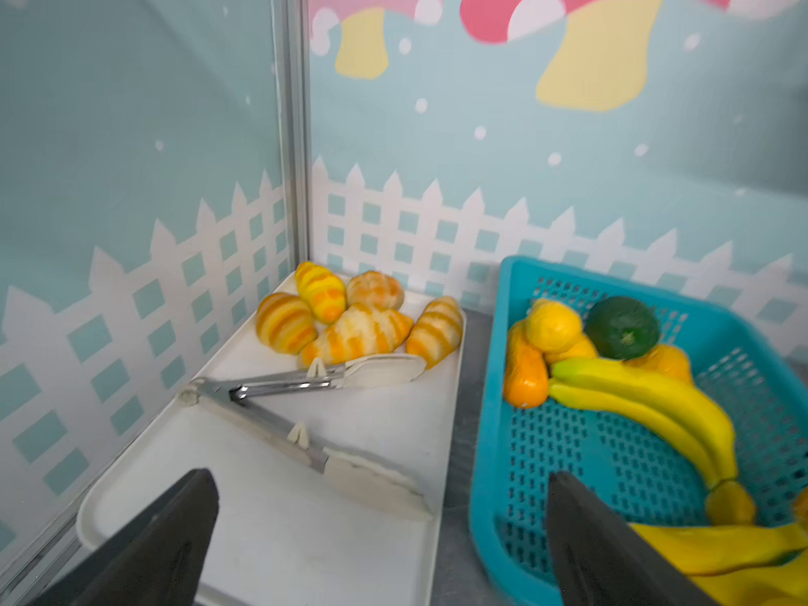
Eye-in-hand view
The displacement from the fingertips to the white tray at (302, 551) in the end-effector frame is 2 in left, 8 in down and 4 in forward.
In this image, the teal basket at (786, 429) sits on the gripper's right.
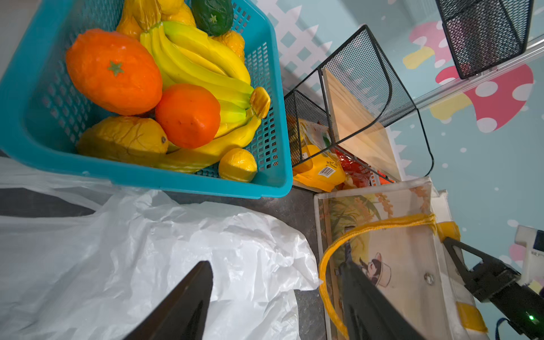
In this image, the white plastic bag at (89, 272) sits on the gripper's left.
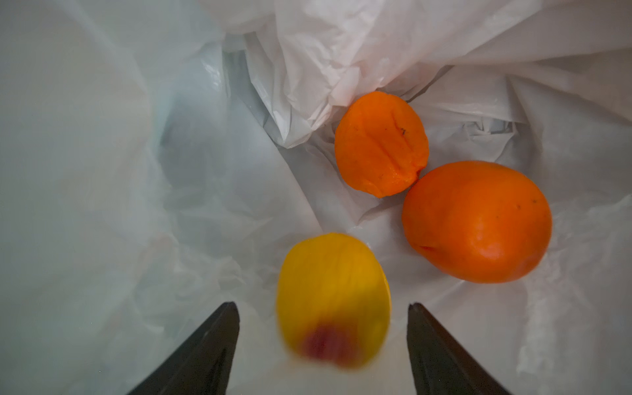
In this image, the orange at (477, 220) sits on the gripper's right.
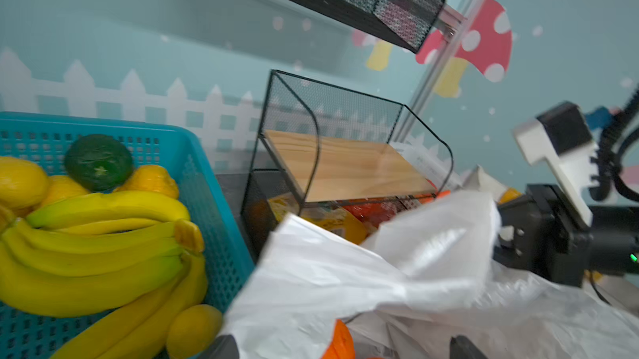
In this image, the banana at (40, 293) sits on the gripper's left.
